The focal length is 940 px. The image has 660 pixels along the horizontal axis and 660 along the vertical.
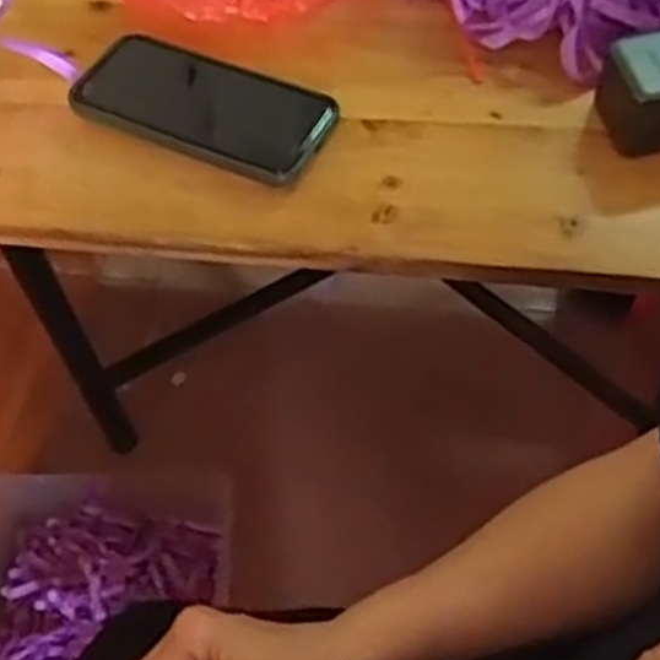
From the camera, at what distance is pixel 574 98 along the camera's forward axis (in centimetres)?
59.6

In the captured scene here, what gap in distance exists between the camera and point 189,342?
128.8cm

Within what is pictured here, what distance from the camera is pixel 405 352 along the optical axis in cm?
126.1

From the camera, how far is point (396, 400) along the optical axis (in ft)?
4.238

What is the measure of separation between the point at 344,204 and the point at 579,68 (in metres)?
0.191

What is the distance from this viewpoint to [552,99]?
601mm

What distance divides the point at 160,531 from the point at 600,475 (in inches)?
30.93

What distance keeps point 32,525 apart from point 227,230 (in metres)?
0.771

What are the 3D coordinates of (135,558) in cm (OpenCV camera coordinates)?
(-22.9, 26.7, 111.4)

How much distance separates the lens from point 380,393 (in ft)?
4.221

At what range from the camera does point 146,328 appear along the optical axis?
4.321 ft

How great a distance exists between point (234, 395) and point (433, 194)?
2.600 ft

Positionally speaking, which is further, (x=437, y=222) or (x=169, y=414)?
(x=169, y=414)

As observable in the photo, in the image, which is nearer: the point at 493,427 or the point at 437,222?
the point at 437,222

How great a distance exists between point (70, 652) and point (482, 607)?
71.1 centimetres

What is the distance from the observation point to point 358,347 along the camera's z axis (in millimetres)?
1275

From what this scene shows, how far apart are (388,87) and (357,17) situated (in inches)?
3.18

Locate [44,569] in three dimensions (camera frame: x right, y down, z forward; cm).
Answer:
(-34.2, 28.6, 113.3)

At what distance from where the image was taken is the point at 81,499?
1152 millimetres

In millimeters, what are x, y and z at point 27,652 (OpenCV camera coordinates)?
(-341, 361, 1069)

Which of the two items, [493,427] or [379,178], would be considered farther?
[493,427]
